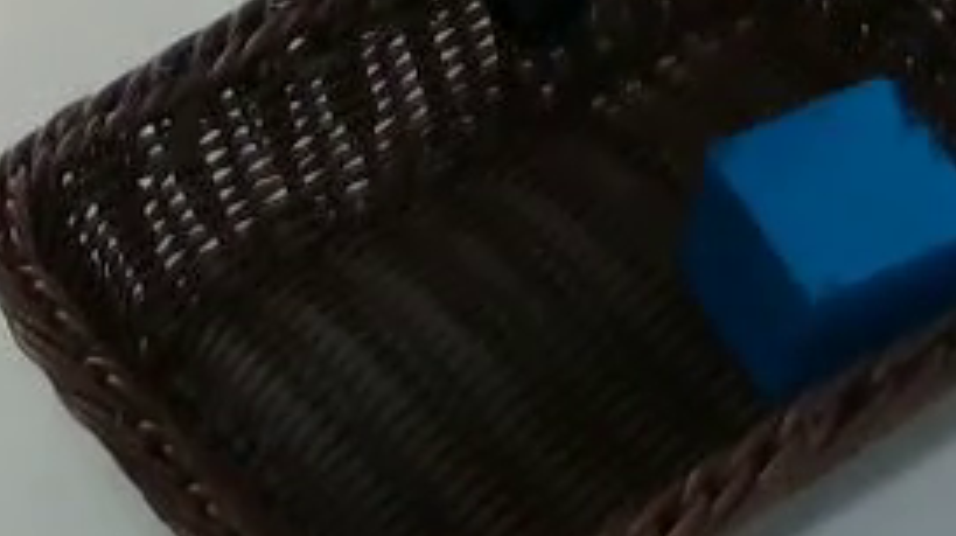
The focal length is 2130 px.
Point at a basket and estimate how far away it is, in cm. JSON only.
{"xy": [334, 264], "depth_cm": 57.5}
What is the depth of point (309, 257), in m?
0.575
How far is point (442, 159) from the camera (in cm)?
58.5
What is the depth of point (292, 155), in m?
0.561
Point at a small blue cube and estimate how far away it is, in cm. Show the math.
Location: (842, 232)
Edges: (699, 299), (953, 165)
Size in pixels = √((953 − 699)² + (299 − 165)²) = 287 px
Real size ≈ 6.8 cm
Depth = focal length × real size ÷ size in pixels = 2130 × 6.8 ÷ 287 = 50.5 cm
